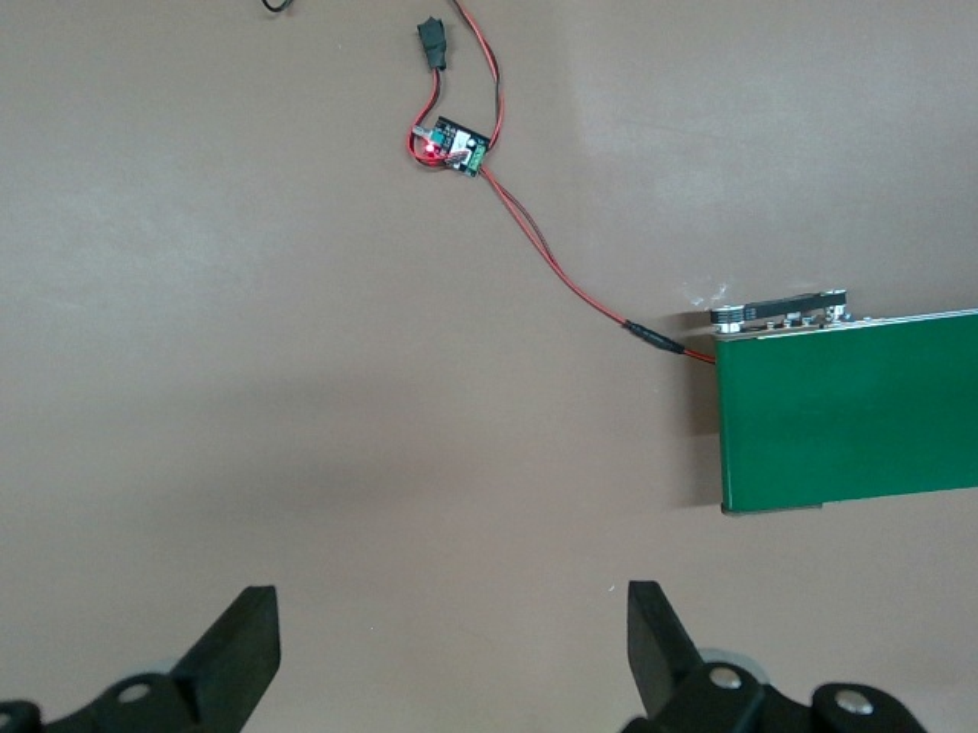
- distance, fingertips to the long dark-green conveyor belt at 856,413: 444mm.
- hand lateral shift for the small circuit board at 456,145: 23mm left.
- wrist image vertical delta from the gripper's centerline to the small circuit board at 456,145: 227mm up.
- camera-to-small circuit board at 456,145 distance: 508mm.
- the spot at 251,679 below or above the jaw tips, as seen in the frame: Below.
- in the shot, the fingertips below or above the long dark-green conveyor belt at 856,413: Below.
